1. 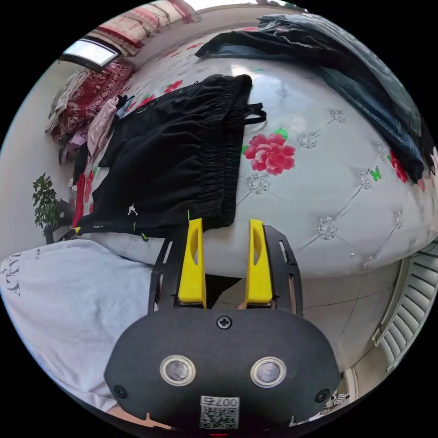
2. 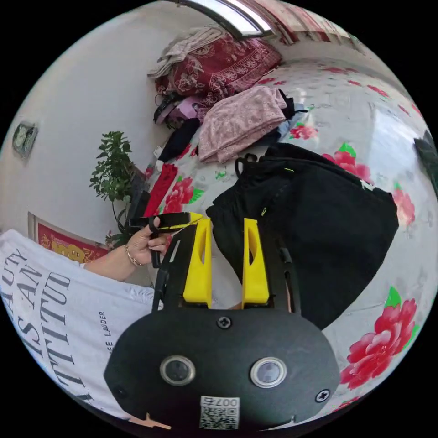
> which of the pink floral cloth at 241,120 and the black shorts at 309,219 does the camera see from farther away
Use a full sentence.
Of the pink floral cloth at 241,120 and the black shorts at 309,219, the one farther from the camera is the pink floral cloth.
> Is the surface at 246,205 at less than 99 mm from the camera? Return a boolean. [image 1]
False
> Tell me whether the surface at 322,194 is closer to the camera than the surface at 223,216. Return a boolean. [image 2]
True
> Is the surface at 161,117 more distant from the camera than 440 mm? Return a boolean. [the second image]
True
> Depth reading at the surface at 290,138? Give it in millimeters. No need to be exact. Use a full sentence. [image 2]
The z-distance from the camera to the surface at 290,138 is 283 mm.
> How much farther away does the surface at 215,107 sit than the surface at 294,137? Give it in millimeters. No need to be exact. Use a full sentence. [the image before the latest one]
The surface at 215,107 sits deeper in the scene than the surface at 294,137, by 35 mm.
